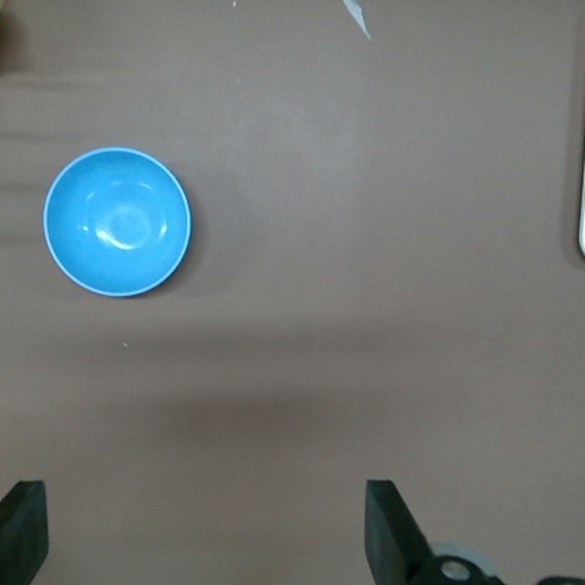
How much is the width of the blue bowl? It measures about 139 millimeters.
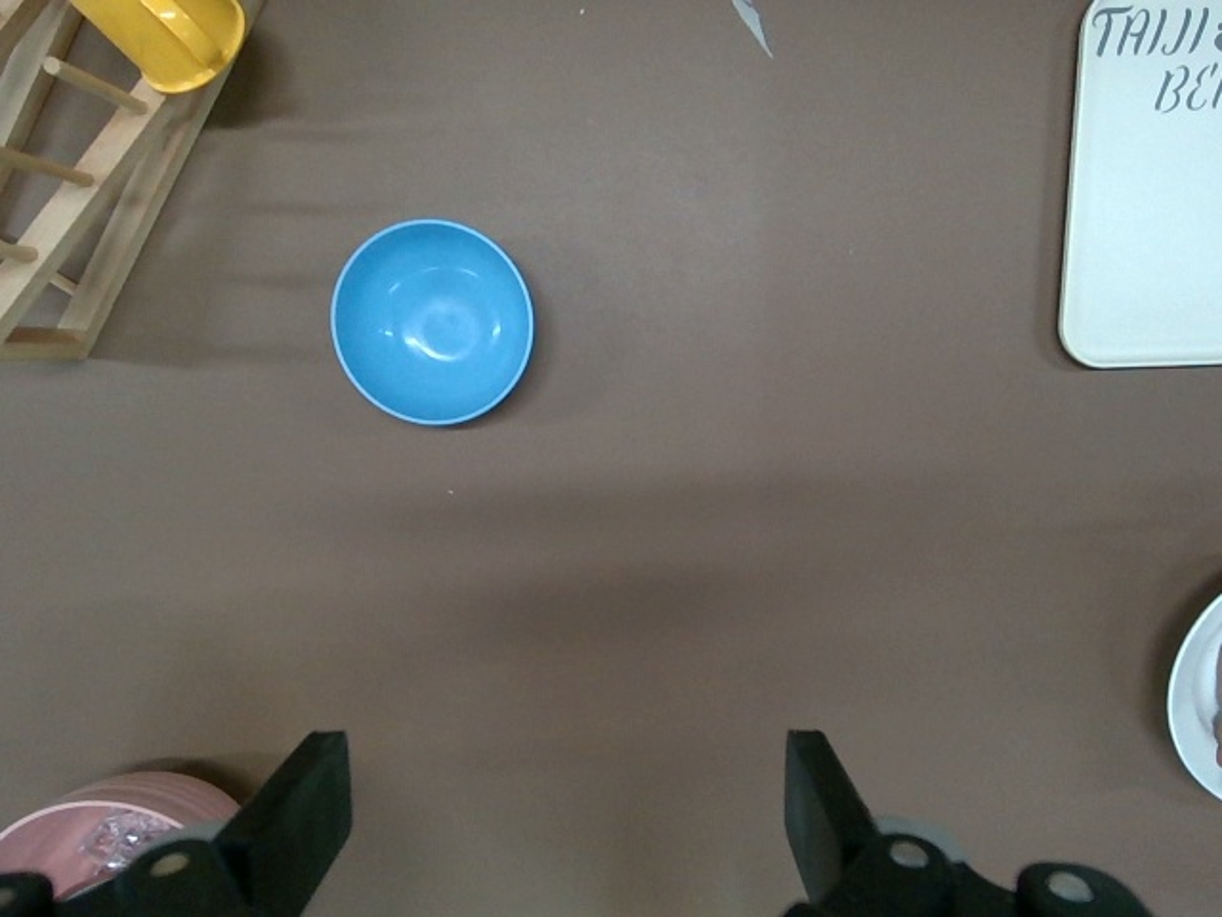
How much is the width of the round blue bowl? It measures about 139 millimeters.
